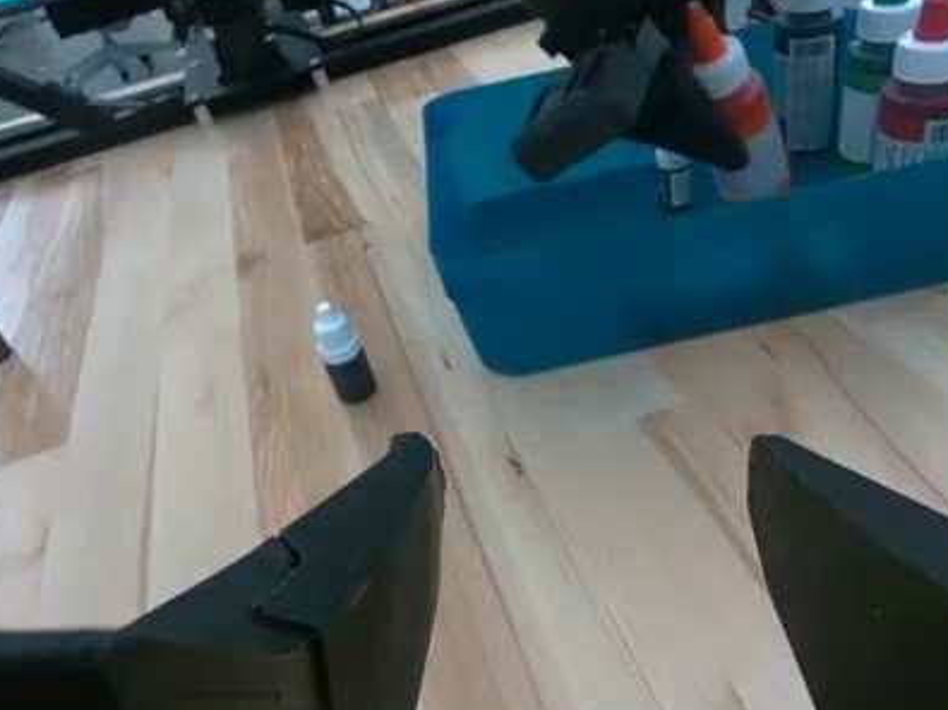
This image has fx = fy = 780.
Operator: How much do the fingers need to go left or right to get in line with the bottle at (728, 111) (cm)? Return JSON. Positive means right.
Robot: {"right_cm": 7.9}
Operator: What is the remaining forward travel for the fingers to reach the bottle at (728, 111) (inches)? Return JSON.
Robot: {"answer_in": 10.2}
